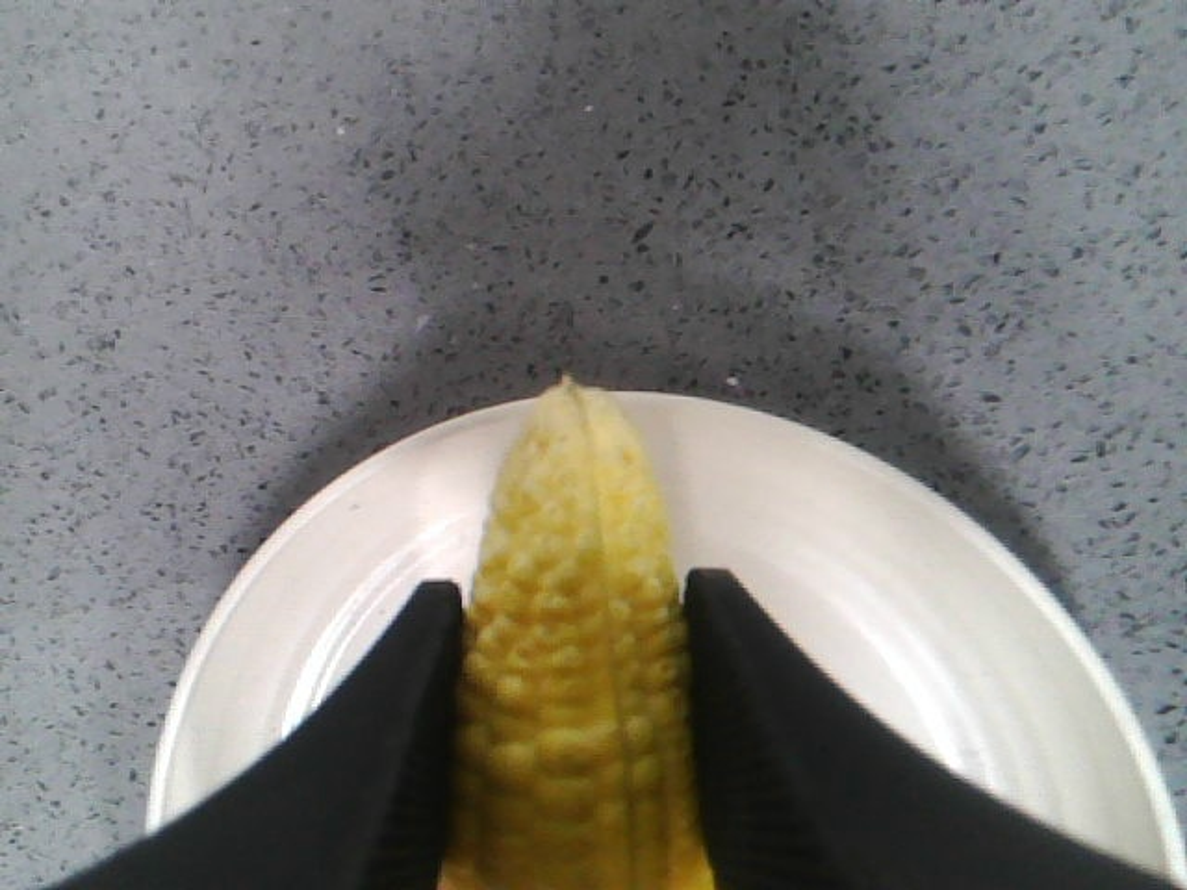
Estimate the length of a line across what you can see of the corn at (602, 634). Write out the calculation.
Physical size ≈ 2.6 cm
Opposite edges: (466, 634), (683, 634)
Size in the image = 683 - 466 = 217 px
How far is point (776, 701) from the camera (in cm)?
8.4
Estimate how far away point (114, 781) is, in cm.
22.5
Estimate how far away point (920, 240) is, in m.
0.178
